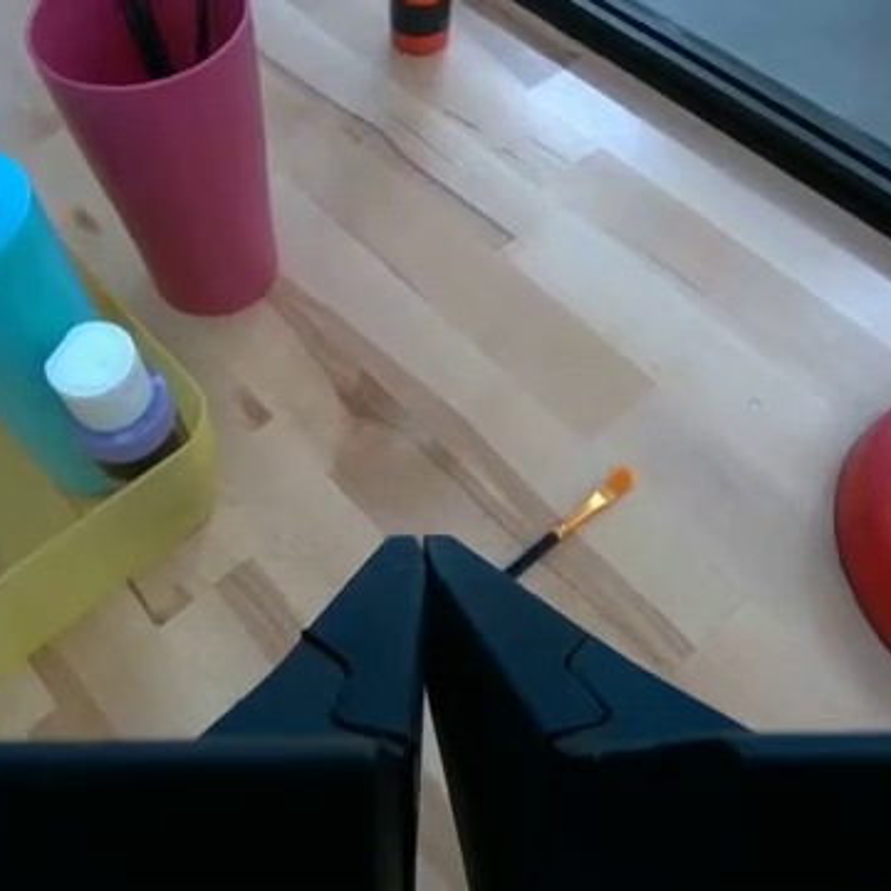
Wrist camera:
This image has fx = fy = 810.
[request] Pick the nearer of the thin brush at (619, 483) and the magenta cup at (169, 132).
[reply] The magenta cup.
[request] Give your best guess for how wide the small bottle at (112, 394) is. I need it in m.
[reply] 0.029 m.
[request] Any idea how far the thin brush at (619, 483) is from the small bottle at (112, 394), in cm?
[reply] 19.5 cm.
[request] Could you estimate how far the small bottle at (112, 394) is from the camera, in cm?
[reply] 23.0 cm.
